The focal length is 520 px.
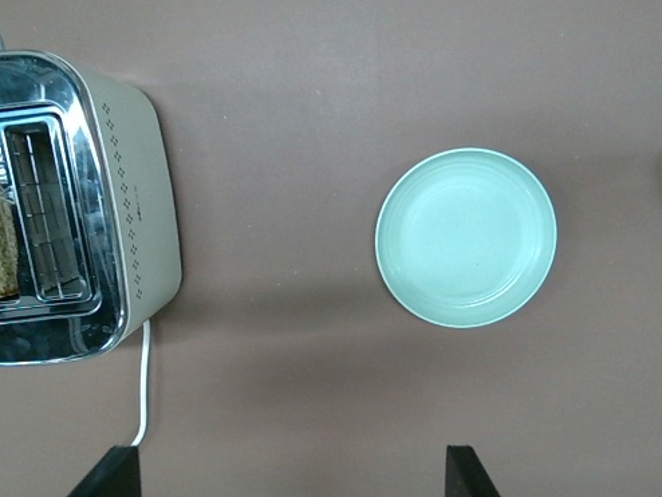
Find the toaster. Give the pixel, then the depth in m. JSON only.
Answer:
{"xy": [123, 201], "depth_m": 0.433}

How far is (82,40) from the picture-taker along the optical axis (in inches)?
22.08

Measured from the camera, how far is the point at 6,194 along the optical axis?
40.7 cm

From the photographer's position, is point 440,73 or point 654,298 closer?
point 440,73

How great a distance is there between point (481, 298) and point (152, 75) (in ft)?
1.46

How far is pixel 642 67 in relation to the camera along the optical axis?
1.843 ft

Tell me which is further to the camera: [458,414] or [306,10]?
[458,414]

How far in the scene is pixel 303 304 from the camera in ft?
1.99

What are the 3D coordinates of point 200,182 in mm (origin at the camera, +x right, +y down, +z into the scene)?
(-147, -74, 584)

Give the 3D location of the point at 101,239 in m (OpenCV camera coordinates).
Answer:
(-0.184, -0.007, 0.412)

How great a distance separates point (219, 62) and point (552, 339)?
0.49 metres

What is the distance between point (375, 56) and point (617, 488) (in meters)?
0.60

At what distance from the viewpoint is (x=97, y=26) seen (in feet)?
1.83

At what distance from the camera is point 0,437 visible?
632 mm

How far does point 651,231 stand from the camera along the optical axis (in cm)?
58.9

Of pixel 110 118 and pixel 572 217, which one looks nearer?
pixel 110 118

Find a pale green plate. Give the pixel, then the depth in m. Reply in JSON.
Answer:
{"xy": [467, 236], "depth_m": 0.586}

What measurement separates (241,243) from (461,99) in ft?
0.95

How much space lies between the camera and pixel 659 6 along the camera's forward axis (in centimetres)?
55.2
